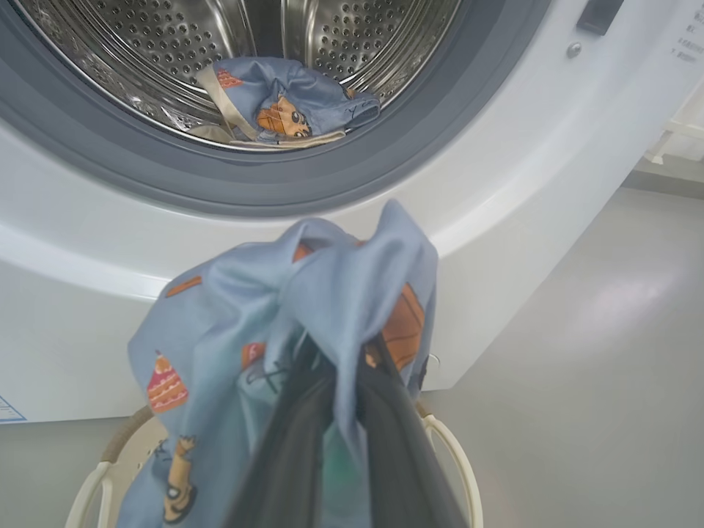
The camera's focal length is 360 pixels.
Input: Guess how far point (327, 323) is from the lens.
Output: 8.0 centimetres
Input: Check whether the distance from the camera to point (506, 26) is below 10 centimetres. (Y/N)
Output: N
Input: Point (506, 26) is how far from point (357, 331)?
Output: 22.1 centimetres
